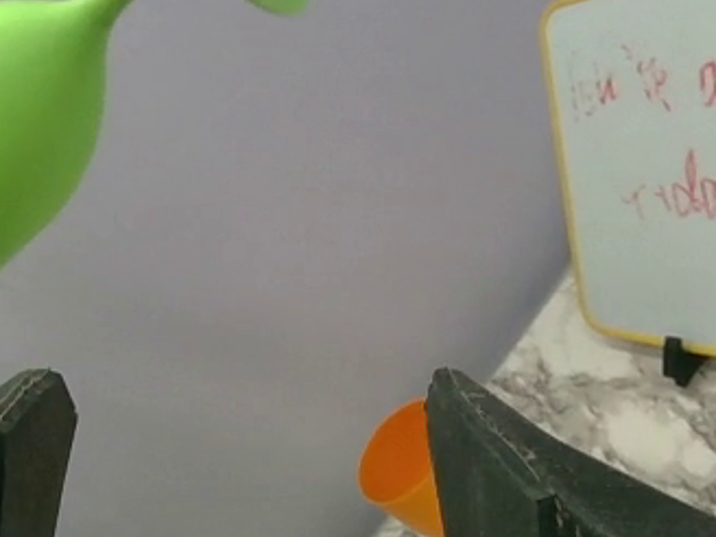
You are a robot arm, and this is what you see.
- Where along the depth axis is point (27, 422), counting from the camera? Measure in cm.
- The depth is 12.0 centimetres.
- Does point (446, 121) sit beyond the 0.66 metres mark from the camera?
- yes
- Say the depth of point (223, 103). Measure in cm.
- About 74.5 centimetres from the camera.
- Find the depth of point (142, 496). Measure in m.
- 0.752 metres or so.
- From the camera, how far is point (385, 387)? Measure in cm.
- Depth: 85.5 centimetres.
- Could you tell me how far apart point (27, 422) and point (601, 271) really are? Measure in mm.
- Straight line: 659 millimetres.
